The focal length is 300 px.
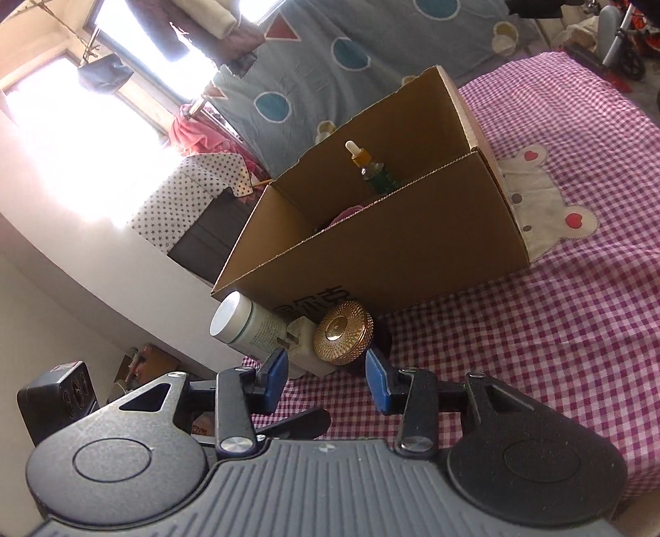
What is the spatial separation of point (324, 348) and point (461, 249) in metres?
0.13

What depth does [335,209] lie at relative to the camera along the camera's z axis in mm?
459

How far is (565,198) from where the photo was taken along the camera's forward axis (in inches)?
7.80

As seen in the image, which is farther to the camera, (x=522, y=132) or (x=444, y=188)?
(x=522, y=132)

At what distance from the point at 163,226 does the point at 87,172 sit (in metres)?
0.94

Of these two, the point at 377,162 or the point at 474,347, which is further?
the point at 377,162

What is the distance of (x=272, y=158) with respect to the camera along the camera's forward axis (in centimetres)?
178.0

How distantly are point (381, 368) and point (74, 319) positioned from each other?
1542mm

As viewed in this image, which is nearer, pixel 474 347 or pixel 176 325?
pixel 474 347

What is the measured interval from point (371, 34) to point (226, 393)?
1.57m

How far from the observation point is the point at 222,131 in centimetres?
173.2

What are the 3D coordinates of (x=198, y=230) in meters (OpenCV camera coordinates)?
(-0.530, -0.211, 1.190)

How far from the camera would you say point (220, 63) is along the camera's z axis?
92.6cm

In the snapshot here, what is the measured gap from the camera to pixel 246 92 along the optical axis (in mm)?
1454

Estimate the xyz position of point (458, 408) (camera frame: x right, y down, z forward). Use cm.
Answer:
(4.0, 3.9, 8.3)

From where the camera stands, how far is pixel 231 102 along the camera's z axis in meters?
1.52

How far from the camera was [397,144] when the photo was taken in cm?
35.2

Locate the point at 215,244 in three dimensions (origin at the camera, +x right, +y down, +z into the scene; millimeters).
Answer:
(-470, -156, 1248)

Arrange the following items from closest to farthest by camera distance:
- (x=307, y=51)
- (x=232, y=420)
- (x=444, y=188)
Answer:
1. (x=232, y=420)
2. (x=444, y=188)
3. (x=307, y=51)

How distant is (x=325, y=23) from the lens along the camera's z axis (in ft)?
3.55

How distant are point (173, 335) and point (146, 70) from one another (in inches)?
80.33

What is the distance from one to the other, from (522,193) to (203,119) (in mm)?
1965

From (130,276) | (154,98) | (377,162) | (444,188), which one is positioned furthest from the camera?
(154,98)
